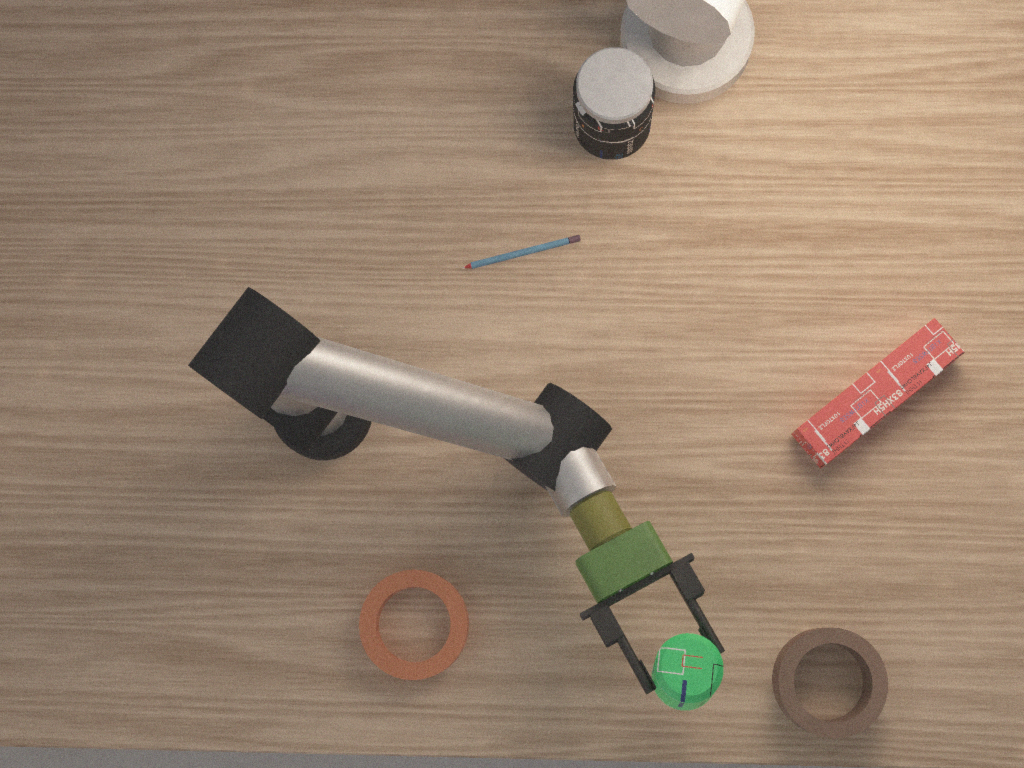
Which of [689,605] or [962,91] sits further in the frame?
[962,91]

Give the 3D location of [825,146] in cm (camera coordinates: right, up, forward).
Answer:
(33.7, 25.5, 153.4)

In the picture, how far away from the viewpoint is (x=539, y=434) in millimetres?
1365

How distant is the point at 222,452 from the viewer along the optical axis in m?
1.506

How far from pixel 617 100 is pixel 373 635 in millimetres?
592

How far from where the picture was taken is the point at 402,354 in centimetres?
151.6

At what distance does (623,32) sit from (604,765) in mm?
1041

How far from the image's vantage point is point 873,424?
56.71 inches

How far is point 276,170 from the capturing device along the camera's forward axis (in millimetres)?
1558

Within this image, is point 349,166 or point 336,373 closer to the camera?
point 336,373

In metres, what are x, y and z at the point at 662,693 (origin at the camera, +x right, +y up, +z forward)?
(0.138, -0.284, 1.308)

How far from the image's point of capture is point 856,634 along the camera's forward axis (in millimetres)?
1397

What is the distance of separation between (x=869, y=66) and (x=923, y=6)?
0.300ft

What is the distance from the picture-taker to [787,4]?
5.130 ft

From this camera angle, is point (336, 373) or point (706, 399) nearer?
point (336, 373)

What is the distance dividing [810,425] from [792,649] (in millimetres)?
225

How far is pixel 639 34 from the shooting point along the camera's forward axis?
1.528 metres
